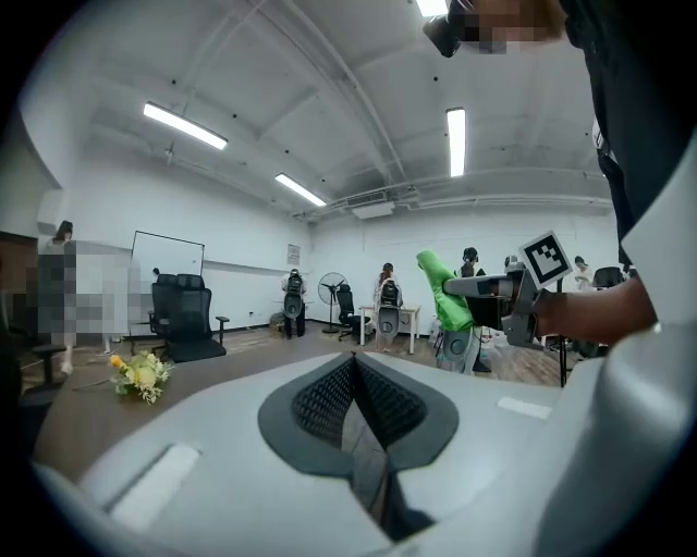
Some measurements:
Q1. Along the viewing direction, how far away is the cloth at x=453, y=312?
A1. It's 0.226 meters away.

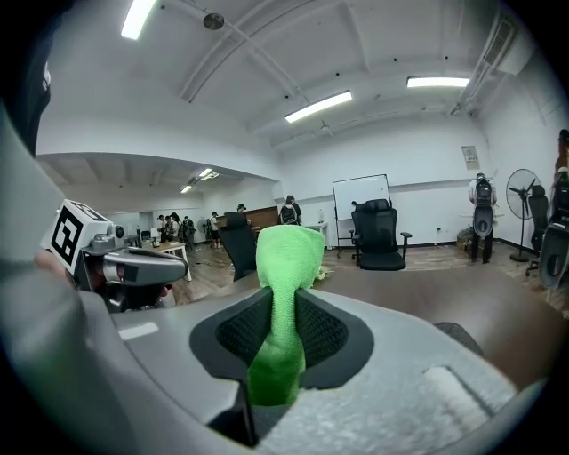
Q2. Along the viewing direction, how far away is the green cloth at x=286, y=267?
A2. It's 0.106 meters away.

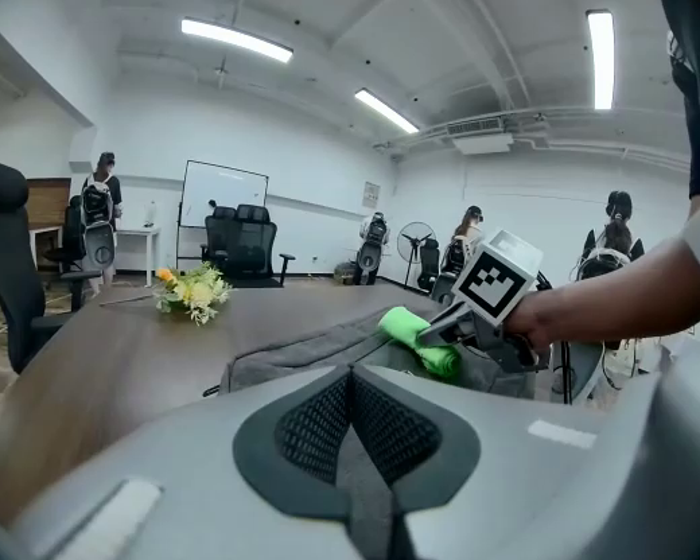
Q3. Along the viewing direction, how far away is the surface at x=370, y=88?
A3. It's 2.327 meters away.

